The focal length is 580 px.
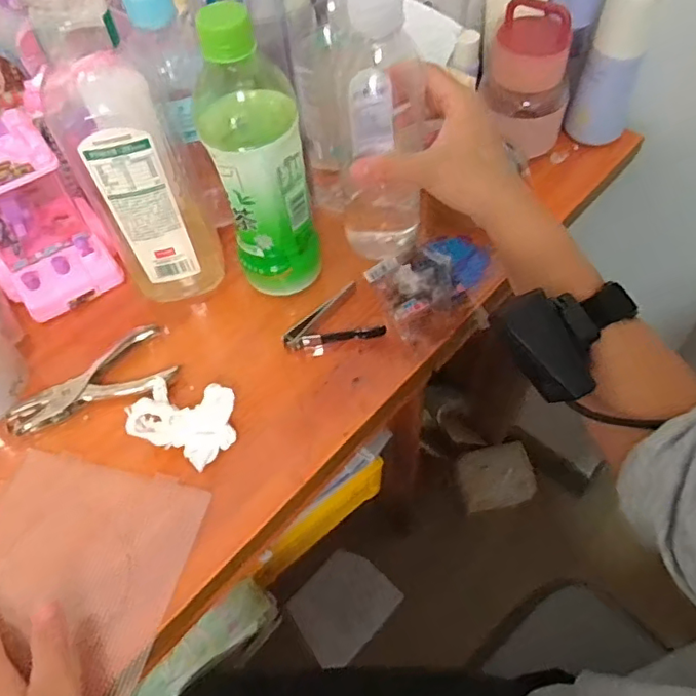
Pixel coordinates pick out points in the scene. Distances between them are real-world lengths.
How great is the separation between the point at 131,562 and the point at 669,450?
329 mm

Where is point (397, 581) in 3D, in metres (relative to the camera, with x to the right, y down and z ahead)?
(0.088, 0.412, 1.014)

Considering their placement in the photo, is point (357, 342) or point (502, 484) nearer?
point (357, 342)

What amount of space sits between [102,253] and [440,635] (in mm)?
838

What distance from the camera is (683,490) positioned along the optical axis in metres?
0.309

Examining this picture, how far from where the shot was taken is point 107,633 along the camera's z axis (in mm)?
345

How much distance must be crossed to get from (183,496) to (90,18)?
29.3cm

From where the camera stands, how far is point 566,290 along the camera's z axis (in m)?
0.372

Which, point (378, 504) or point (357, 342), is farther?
point (378, 504)

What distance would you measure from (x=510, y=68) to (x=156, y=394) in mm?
381

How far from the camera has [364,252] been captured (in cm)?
50.5

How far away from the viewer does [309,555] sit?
102.2cm

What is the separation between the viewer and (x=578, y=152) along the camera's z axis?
0.535 metres

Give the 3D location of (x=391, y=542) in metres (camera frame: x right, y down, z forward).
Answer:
(0.078, 0.347, 1.026)

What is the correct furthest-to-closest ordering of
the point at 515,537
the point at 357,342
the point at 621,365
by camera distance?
the point at 515,537
the point at 357,342
the point at 621,365

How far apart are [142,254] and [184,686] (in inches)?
19.46

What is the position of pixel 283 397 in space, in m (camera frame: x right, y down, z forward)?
(-0.048, 0.038, 0.435)

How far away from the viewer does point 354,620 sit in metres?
0.997

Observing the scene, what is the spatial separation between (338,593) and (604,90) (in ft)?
2.836

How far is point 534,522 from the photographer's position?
3.264 ft

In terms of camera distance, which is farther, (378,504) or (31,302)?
(378,504)

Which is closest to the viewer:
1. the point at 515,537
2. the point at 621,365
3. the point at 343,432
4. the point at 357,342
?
the point at 621,365

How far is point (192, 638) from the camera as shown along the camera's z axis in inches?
25.59
